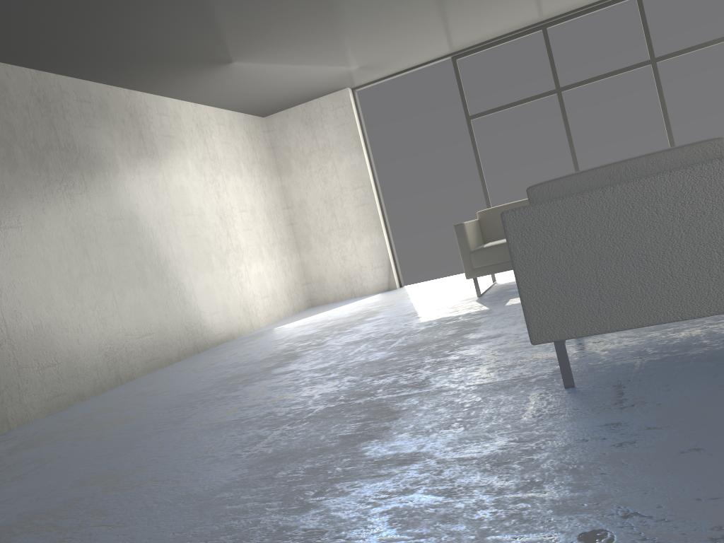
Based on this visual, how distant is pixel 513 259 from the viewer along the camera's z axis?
1.98m

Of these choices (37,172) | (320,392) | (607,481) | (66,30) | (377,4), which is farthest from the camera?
(377,4)

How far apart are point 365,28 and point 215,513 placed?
4911 millimetres

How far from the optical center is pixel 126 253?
5.24m

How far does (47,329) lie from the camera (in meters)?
4.38

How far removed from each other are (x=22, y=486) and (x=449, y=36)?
5.67m

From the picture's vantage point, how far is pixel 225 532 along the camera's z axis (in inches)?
59.6

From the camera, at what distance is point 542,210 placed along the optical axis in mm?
1933

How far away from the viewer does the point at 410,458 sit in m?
1.71

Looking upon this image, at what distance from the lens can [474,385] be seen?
2.30 m

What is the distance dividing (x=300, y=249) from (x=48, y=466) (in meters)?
5.49

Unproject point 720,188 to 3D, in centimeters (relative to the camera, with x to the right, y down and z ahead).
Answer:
(100, -23, 176)

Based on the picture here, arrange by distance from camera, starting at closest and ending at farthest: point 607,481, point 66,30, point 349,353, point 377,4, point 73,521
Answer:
1. point 607,481
2. point 73,521
3. point 349,353
4. point 66,30
5. point 377,4

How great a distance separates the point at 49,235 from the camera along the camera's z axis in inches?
180

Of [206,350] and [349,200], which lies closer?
[206,350]

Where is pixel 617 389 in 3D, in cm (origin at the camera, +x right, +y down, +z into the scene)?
(76, 35, 185)

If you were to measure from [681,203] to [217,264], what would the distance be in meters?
5.18

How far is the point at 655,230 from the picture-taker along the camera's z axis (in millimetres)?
1827

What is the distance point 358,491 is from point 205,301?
4765 mm

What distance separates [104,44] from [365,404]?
3.66 metres

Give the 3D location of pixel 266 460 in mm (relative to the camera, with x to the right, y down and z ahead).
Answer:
(-307, 607, 2011)

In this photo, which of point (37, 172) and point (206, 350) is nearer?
point (37, 172)

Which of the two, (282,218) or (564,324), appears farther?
(282,218)
